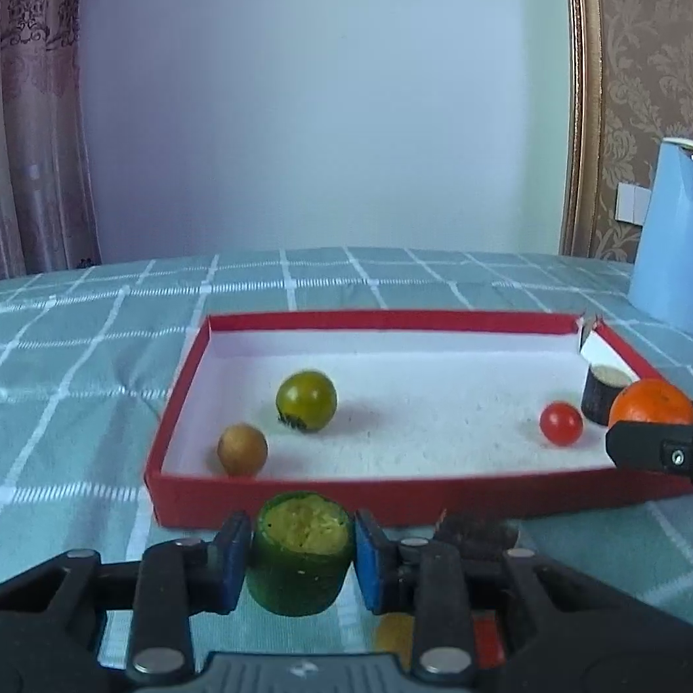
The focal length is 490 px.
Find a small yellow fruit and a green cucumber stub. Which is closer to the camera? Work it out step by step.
Small yellow fruit: at (242, 449), depth ≈ 24.3 cm
Green cucumber stub: at (304, 535), depth ≈ 13.8 cm
Depths: 13.8 < 24.3
Closer to the camera: green cucumber stub
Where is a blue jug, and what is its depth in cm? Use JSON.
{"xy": [686, 263], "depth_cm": 43.4}
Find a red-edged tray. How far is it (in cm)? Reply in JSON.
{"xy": [442, 396], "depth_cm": 32.2}
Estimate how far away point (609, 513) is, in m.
0.221
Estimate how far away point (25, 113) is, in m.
0.909
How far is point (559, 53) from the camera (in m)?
0.815
